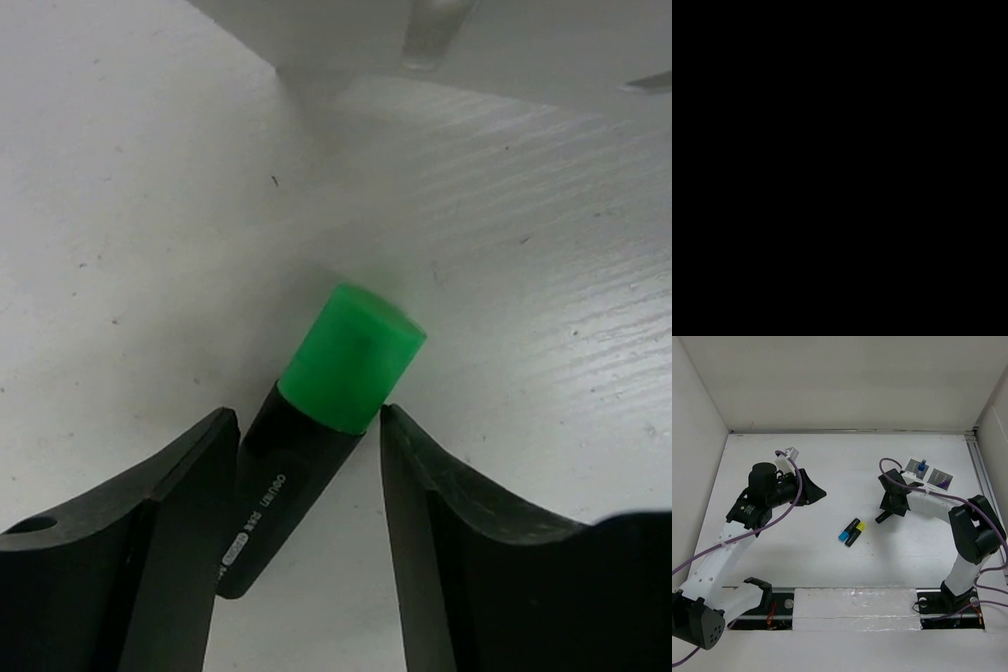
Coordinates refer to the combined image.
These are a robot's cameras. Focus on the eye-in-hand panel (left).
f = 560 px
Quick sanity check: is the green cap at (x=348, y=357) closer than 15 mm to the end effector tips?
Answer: No.
